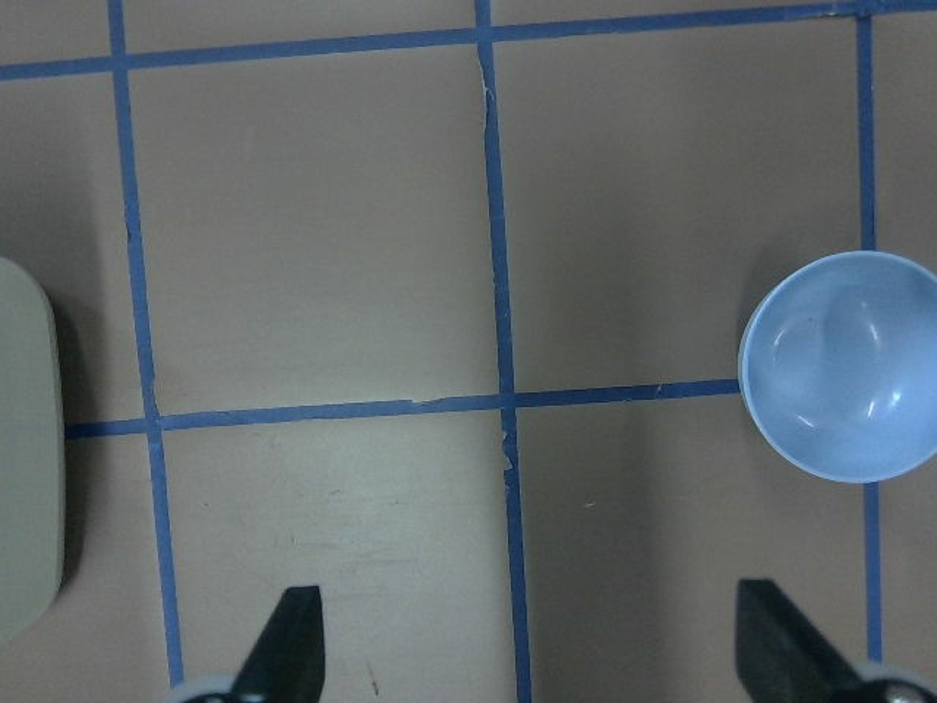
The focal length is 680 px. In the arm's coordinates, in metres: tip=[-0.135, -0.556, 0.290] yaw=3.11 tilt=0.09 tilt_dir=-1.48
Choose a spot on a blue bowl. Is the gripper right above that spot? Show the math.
Blue bowl: pixel (838, 355)
Spot straight below the gripper: (500, 430)
Offset right in the picture ≈ 0.223 m
Offset up in the picture ≈ 0.047 m
Picture right, in the arm's axes = (cos(yaw), sin(yaw)) = (cos(3.11), sin(3.11)) = (-1.000, 0.032)
Picture up, in the arm's axes = (-sin(yaw), cos(yaw)) = (-0.032, -1.000)
Move = offset right × picture right + offset up × picture up = 0.223 × (-1.000, 0.032) + 0.047 × (-0.032, -1.000) = (-0.225, -0.040) m
Target = tip + move = (-0.135, -0.556) + (-0.225, -0.040) = (-0.360, -0.596) m
Distance to move = √((-0.225)² + (-0.040)²) = 0.229 m
Lined up (within 0.02 m)? 0.229 ≥ 0.02, so no
